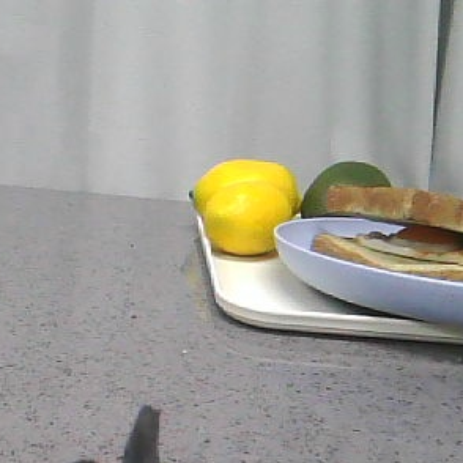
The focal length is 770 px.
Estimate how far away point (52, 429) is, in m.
0.33
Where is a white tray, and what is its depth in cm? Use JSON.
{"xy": [257, 290], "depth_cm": 52.2}
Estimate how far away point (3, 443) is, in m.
0.31
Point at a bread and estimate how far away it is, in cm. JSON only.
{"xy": [389, 203], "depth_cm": 48.0}
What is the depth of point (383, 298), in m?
0.44
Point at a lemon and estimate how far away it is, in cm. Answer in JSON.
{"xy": [243, 213], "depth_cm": 56.6}
